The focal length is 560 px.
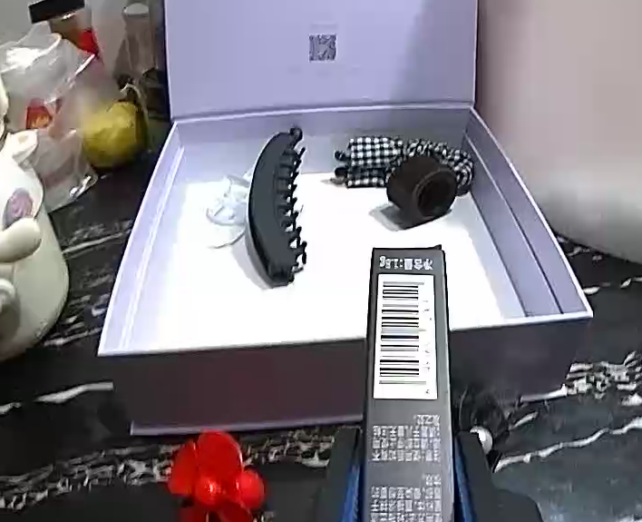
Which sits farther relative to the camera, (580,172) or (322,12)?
(322,12)

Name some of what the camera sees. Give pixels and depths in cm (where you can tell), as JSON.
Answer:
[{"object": "checked scrunchie", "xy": [378, 162], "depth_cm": 39.7}, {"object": "dark ring roll", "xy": [421, 193]}, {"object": "open lilac gift box", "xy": [333, 379], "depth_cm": 24.3}, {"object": "red flower clip", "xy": [215, 488], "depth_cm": 20.8}, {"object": "barcode", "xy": [404, 337], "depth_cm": 11.8}]

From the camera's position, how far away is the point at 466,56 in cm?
38.2

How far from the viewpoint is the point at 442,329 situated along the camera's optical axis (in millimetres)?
118

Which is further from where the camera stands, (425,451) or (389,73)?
(389,73)

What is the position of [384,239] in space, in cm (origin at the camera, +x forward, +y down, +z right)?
(36.4, -1.4, 4.2)

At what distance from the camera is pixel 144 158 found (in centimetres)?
47.5

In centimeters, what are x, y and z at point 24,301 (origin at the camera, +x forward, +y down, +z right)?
(27.9, 1.9, -16.7)

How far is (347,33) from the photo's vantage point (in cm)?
37.3

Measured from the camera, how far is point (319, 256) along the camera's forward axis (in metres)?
0.353

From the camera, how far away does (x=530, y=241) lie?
30.2 centimetres

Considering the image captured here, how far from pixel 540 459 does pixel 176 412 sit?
0.176m

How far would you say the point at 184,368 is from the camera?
0.233 meters

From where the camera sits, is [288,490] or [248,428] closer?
[288,490]

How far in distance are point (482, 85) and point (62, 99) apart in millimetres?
319

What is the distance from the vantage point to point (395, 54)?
0.381 meters

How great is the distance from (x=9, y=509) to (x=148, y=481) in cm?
7.9

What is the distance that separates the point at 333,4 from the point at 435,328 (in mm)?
315
